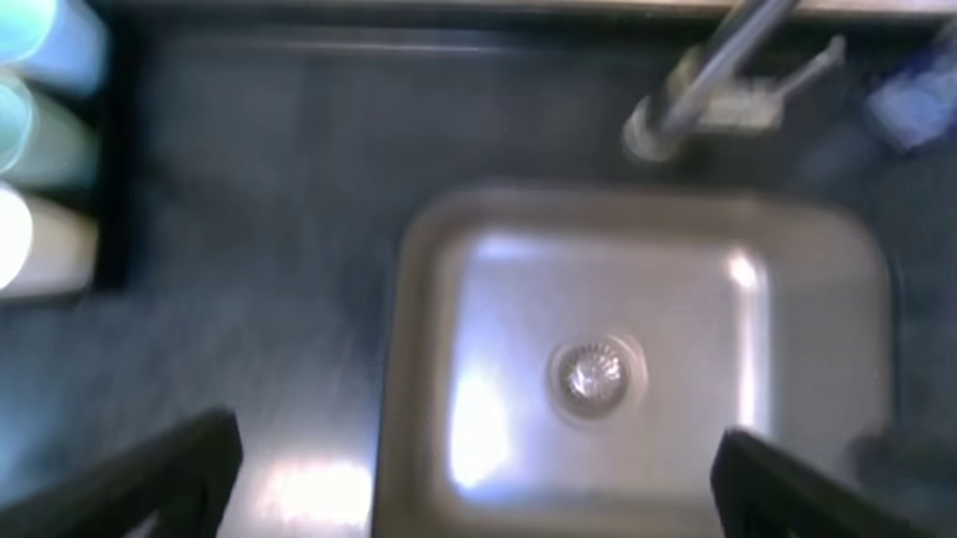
Question: Distance of the white cup at pixel (48, 236) from the lens? Give it in metres. Tell me briefly.
Answer: 0.363 m.

Question: Distance of the tap at pixel (706, 102) from the lens? Give it in metres. Tell me briefly.
Answer: 0.352 m.

Question: Say whether the white cup at pixel (48, 236) is left of the gripper.
Answer: yes

Question: To aim at the tap at pixel (706, 102), must I shift up or down in what my camera sees? Tell me briefly.
Answer: Direction: up.

